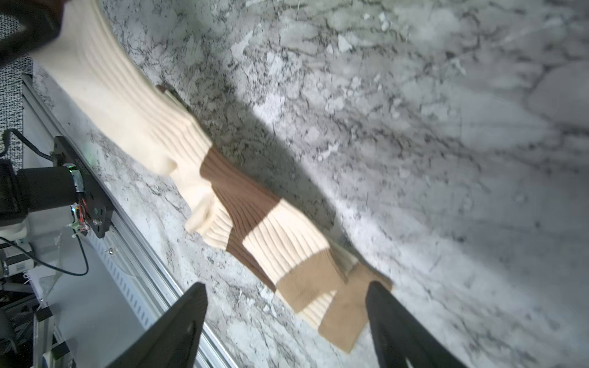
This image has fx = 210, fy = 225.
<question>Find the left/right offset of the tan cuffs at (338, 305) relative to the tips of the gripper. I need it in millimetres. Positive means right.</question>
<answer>39</answer>
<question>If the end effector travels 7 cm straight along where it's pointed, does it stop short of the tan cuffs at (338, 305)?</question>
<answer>nope</answer>
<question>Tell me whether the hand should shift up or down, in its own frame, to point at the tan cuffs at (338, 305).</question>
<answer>down</answer>
